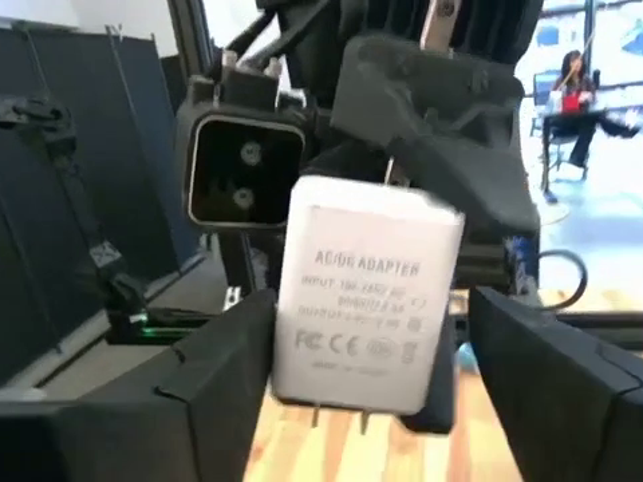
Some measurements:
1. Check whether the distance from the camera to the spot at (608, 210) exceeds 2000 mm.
Yes.
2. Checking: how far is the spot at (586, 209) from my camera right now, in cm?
351.3 cm.
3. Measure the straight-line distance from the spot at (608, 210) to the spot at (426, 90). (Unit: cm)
398.5 cm.
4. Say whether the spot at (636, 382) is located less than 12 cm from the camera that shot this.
Yes.
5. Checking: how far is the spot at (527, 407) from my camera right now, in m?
0.079 m.
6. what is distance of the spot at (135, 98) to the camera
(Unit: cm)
308.6 cm.
